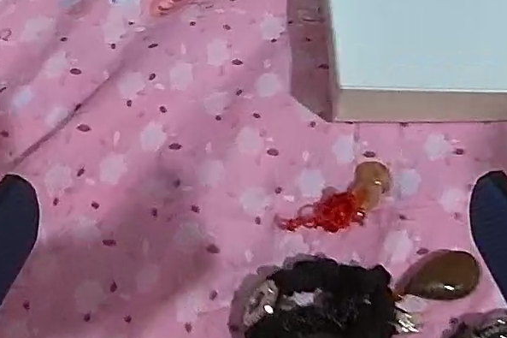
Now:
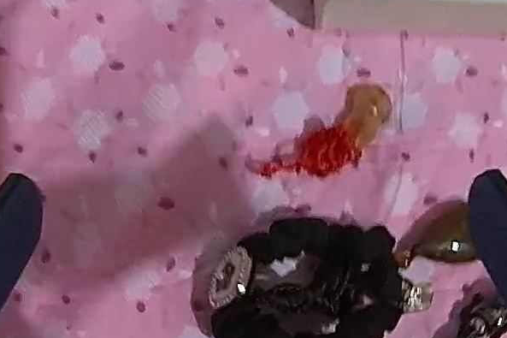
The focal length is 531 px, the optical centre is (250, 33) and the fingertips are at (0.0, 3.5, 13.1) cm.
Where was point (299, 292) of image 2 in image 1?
[315, 313]
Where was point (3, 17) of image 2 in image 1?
[84, 105]
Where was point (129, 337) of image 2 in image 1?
out of view
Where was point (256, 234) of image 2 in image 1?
[281, 271]
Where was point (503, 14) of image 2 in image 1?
[487, 104]
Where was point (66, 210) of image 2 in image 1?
[132, 252]
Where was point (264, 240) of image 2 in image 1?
[288, 274]
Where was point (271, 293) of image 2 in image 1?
[292, 313]
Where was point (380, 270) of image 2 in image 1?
[379, 299]
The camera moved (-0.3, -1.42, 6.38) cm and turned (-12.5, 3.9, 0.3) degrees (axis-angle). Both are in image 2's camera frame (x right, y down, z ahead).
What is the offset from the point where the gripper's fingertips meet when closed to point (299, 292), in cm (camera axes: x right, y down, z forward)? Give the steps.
Match in image 1: (315, 313)
Lens distortion: too large to triangulate
Estimated depth ≈ 16.0 cm
Right of the camera ≈ 1.6 cm
Down from the camera ≈ 8.6 cm
Offset = (right, down, depth) - fingertips = (1.6, 8.6, 16.0) - (0.0, 3.5, 13.1) = (1.6, 5.1, 2.9) cm
Is that point where the fingertips would close? no
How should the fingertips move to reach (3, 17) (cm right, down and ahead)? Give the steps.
Match in image 1: (84, 105)
Lens distortion: too large to triangulate
Estimated depth ≈ 21.1 cm
Right of the camera ≈ -10.6 cm
Down from the camera ≈ -0.7 cm
Offset = (right, down, depth) - fingertips = (-10.6, -0.7, 21.1) - (0.0, 3.5, 13.1) = (-10.6, -4.2, 8.0) cm
Is that point where the fingertips would close? no
